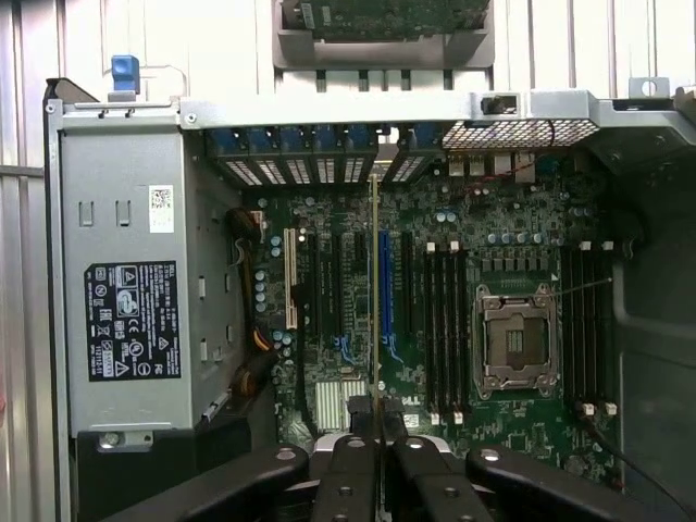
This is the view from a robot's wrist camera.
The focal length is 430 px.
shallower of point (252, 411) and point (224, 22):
Point (252, 411).
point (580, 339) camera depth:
38.7 centimetres.
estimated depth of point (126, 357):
23.4 centimetres.
